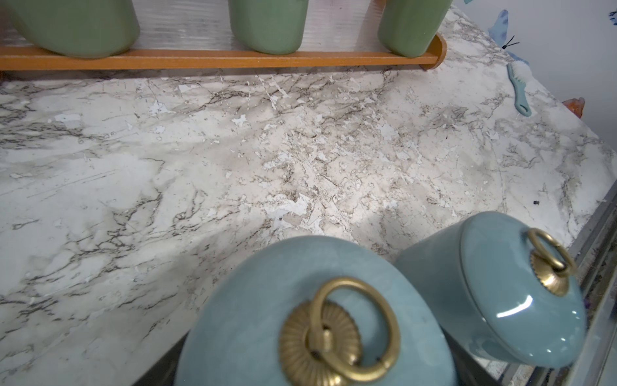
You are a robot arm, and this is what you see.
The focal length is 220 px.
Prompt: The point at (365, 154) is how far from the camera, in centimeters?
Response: Around 23.6 centimeters.

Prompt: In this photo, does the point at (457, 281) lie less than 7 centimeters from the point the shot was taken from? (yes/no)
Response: no

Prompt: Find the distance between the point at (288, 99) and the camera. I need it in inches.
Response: Looks like 9.6 inches.

